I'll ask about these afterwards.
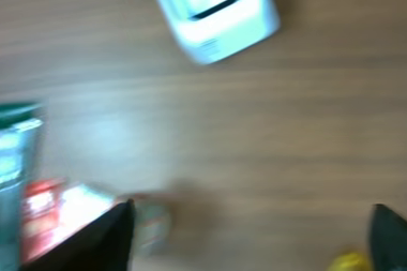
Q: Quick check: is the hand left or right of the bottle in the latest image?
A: Left
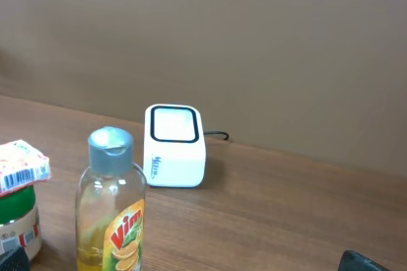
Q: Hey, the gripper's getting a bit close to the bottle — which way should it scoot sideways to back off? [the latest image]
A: Right
